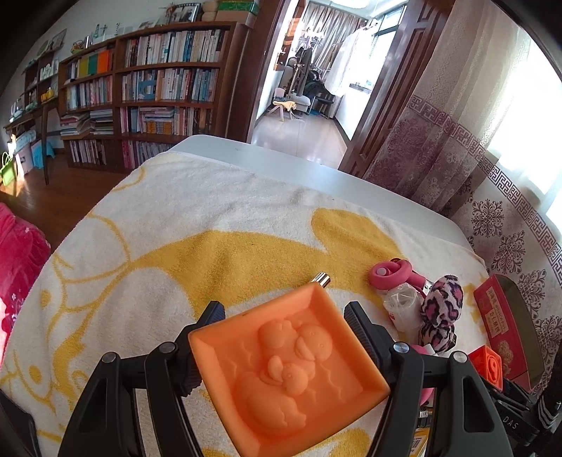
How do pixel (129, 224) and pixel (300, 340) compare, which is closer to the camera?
pixel (300, 340)
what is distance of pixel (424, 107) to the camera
15.8 inches
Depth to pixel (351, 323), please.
3.6 inches
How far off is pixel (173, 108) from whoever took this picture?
39.0 inches
